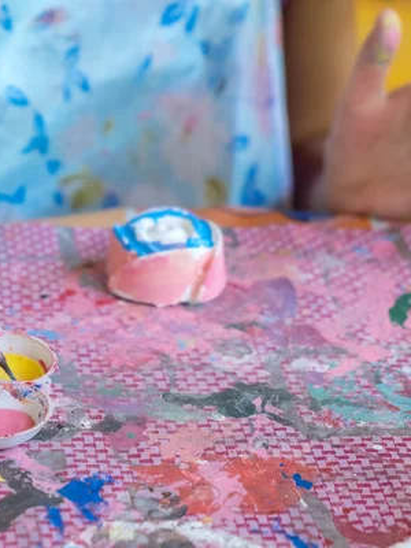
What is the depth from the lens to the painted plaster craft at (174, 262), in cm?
75.0
